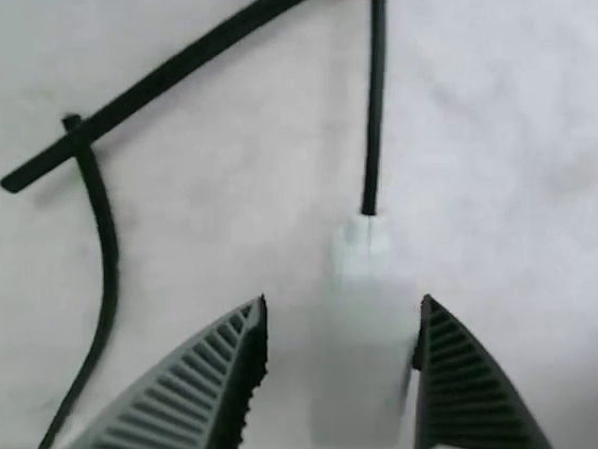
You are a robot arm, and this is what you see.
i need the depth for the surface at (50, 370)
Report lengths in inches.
5.7in
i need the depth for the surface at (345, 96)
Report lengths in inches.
4.5in
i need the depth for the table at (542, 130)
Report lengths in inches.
4.5in
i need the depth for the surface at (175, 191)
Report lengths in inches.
4.9in
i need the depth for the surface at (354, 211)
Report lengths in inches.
4.9in
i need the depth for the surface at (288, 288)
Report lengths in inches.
5.2in
